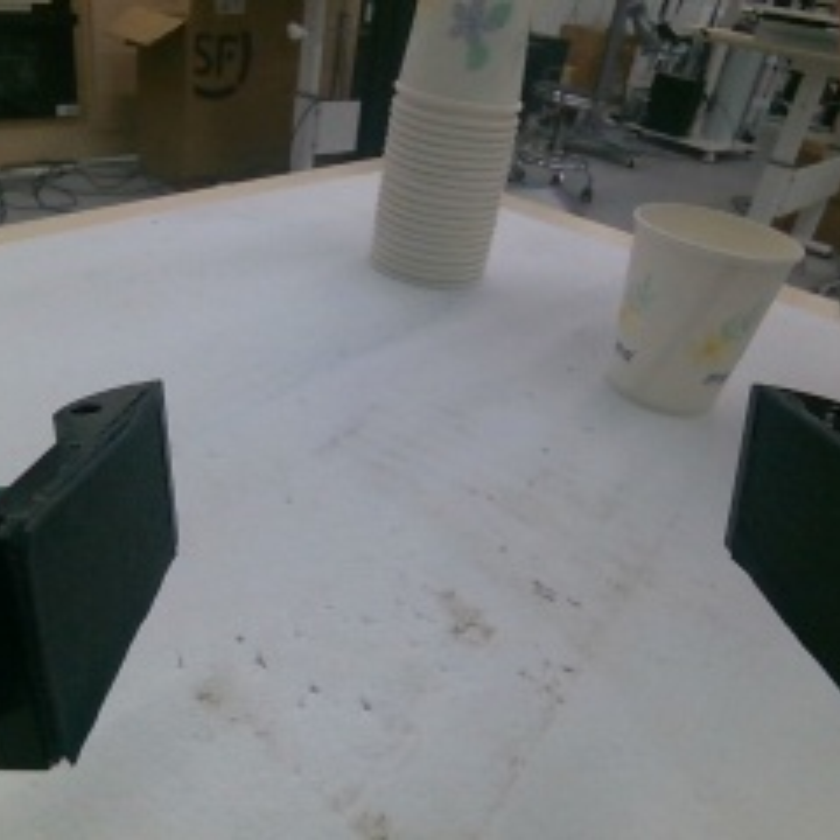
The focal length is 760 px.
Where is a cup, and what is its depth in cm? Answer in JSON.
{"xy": [712, 264], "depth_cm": 31.0}
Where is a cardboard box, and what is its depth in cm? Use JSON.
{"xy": [218, 54], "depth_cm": 236.8}
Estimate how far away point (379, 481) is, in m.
0.277
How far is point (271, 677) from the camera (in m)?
0.198
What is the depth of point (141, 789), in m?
0.168
